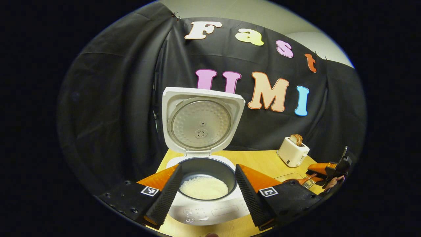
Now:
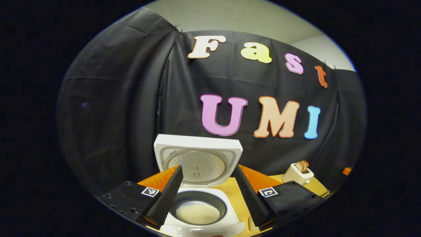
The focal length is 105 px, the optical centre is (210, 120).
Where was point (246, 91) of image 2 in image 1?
[239, 67]
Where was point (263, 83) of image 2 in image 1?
[255, 61]
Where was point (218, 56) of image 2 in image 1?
[214, 37]
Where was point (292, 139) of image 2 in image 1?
[284, 113]
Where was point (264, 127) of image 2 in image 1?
[257, 99]
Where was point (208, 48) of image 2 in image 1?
[204, 31]
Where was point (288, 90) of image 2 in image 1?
[279, 69]
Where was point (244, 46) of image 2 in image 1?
[239, 31]
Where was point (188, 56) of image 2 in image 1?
[185, 37]
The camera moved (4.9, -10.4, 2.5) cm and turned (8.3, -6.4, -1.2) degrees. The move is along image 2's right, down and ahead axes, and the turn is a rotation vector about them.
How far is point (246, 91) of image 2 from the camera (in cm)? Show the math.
Match in image 1: (239, 67)
Lens distortion: too large to triangulate
Estimated depth ≈ 59.8 cm
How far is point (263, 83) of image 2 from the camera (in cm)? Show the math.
Match in image 1: (255, 61)
Lens distortion: too large to triangulate
Estimated depth ≈ 57.1 cm
